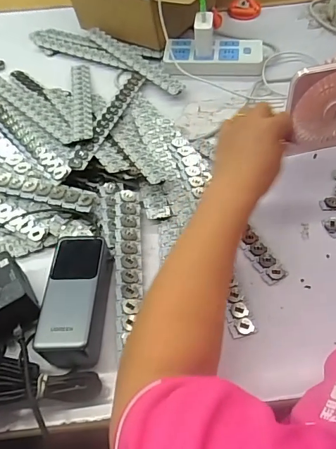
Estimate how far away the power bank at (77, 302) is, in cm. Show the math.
Endpoints: (84, 236), (64, 369)
True size ≈ 14.3 cm
Apparent size = sqrt((84 - 64)^2 + (369 - 236)^2) = 134 px
Focal length ≈ 390 px
Depth = focal length * true size / apparent size = 390 * 14.3 / 134 = 41.6 cm
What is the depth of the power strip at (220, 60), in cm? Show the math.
Endpoints: (163, 57), (263, 57)
True size ≈ 17.2 cm
Apparent size = 263 - 163 = 100 px
Depth = focal length * true size / apparent size = 390 * 17.2 / 100 = 67.1 cm
